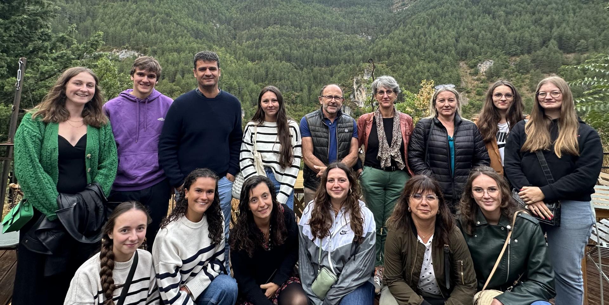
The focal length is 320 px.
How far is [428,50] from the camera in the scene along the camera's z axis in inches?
2876

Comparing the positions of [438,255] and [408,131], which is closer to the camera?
[438,255]

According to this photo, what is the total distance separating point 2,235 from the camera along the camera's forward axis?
3.13 meters

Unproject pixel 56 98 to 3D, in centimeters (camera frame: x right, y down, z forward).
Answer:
(-181, -39, 232)

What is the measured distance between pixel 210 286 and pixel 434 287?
1.62 metres

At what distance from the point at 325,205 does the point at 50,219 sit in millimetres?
1922

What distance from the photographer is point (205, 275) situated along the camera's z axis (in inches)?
93.2

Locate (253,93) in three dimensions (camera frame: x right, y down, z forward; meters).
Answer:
(-10.30, -11.83, 63.88)

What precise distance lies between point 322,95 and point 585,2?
96962mm

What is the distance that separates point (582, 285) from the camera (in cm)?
230

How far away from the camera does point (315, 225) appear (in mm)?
2457

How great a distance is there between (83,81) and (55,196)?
85cm

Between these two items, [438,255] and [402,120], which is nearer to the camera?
[438,255]

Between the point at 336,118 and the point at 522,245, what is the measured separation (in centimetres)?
188

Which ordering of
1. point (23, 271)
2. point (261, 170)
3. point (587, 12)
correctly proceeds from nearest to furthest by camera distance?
point (23, 271) → point (261, 170) → point (587, 12)

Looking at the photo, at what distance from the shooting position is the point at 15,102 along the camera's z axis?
496 cm

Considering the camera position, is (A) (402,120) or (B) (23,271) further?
(A) (402,120)

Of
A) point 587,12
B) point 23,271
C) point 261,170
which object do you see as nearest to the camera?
point 23,271

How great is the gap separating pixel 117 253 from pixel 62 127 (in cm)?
103

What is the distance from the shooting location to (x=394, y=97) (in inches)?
125

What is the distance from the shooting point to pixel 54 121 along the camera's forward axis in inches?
89.1

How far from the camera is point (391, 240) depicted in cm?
229

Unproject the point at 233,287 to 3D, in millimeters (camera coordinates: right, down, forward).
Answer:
(-531, 1006, 2367)
